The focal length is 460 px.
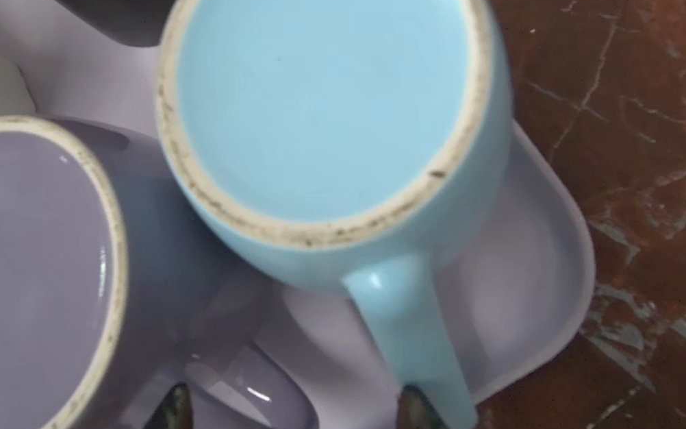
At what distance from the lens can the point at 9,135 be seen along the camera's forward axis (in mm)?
102

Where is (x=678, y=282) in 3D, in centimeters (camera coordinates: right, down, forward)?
(10.6, 1.8, 16.7)

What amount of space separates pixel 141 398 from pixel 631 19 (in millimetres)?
194

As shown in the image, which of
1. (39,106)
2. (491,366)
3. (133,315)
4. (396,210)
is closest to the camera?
(396,210)

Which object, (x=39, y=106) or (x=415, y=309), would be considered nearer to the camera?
(x=415, y=309)

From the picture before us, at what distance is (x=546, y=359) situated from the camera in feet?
0.51

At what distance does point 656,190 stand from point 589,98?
0.04 m

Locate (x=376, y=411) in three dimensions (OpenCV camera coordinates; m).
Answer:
(0.010, 0.061, 0.172)

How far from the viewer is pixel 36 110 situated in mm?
197

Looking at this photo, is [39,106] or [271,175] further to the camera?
[39,106]

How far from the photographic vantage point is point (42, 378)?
0.10 metres

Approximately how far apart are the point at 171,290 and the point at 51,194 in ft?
0.11

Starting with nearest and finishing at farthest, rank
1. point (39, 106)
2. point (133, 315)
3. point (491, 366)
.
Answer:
point (133, 315)
point (491, 366)
point (39, 106)

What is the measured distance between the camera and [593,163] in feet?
0.56

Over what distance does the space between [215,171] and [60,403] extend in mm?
60

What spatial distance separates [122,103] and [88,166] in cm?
10.9

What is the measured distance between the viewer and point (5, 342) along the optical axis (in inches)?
3.97

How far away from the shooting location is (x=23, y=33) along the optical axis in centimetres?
20.0

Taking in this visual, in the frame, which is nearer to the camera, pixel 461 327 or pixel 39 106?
pixel 461 327

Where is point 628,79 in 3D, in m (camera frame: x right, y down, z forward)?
(0.100, -0.046, 0.171)

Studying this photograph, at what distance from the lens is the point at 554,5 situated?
0.17 meters

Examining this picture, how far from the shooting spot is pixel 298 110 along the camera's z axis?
0.250 feet

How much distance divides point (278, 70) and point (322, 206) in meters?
0.02
